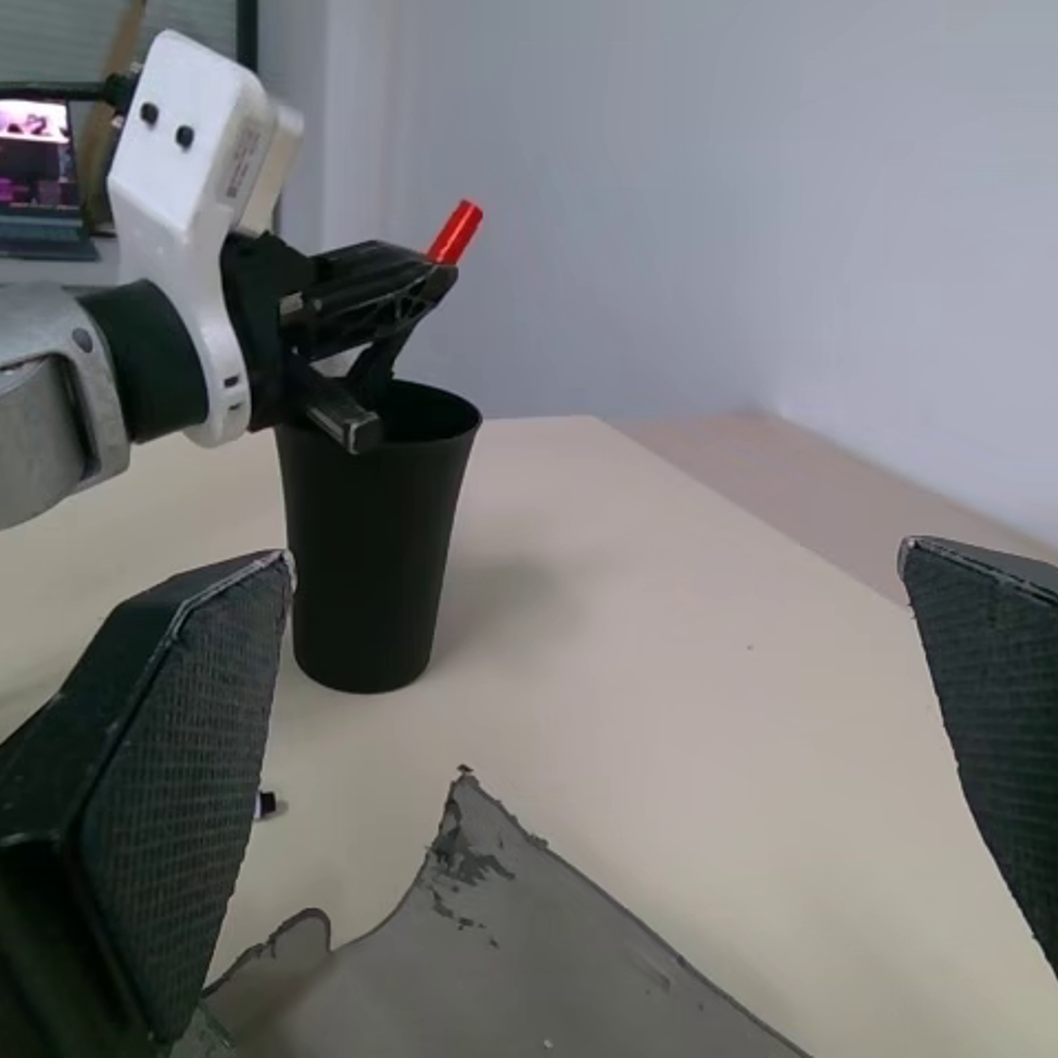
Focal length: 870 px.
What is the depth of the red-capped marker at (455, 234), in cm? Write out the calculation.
Real size ≈ 2.7 cm
Opposite edges: (438, 264), (475, 203)
Size in pixels = √((475 - 438)² + (264 - 203)²) = 71 px
Depth = focal length · real size / size in pixels = 870 · 2.7 / 71 = 33.1 cm
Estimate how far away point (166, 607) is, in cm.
7.6
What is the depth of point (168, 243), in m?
0.239
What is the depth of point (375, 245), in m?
0.311
